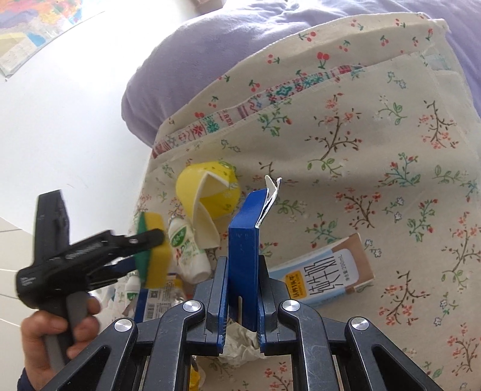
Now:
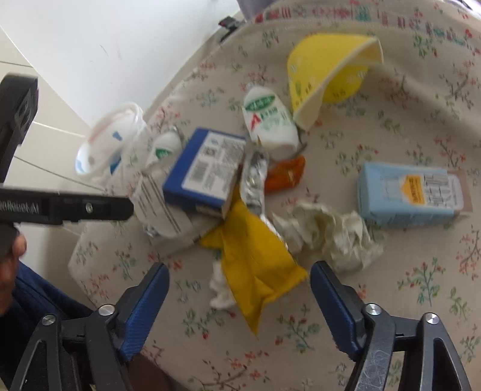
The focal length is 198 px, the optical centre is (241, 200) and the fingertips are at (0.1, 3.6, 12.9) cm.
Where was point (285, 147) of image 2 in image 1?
[200, 273]
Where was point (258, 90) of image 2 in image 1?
[174, 223]
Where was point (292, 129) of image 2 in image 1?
[201, 256]
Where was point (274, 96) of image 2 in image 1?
[186, 227]
